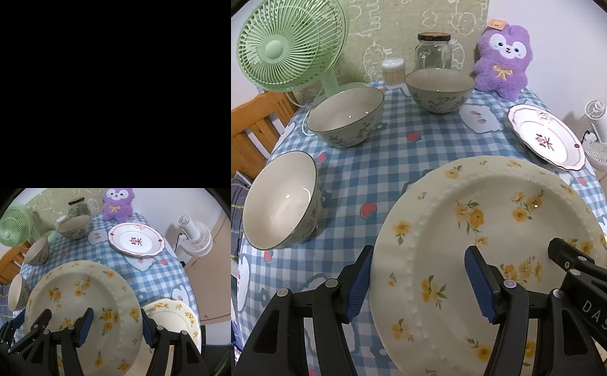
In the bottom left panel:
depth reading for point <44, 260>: 23.1 cm.
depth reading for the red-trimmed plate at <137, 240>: 25.8 cm.
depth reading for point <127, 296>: 10.7 cm.
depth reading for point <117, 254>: 24.2 cm.
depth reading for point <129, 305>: 10.2 cm.
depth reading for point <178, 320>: 13.3 cm.
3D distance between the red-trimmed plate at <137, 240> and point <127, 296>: 23.2 cm.
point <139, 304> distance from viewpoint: 18.8 cm.
